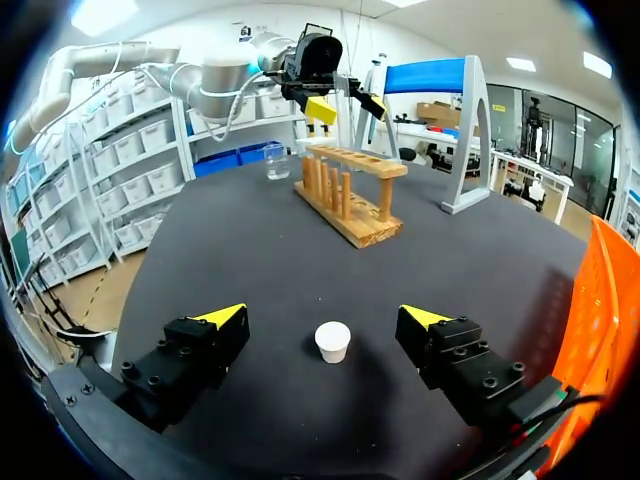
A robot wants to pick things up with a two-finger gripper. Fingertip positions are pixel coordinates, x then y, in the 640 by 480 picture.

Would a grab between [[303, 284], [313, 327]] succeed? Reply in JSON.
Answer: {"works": false, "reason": "misses"}

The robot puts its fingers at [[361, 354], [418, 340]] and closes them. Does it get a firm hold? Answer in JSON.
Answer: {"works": false, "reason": "misses"}

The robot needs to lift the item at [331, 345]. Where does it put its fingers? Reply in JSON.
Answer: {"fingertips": [[303, 352], [364, 345]]}

